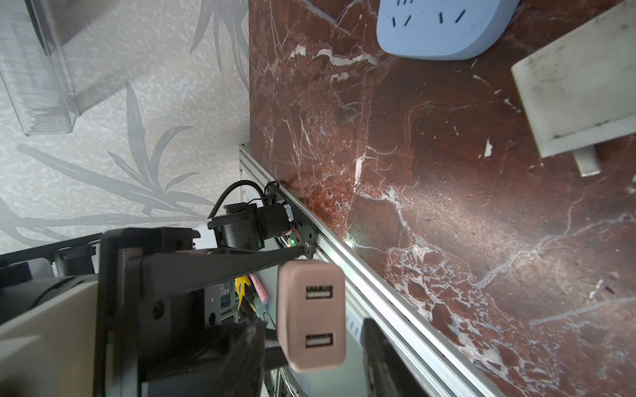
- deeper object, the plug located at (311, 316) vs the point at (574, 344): point at (574, 344)
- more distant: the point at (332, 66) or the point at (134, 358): point at (332, 66)
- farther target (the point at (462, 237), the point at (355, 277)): point at (355, 277)
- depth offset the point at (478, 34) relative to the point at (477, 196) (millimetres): -42
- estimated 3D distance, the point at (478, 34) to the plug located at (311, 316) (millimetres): 194
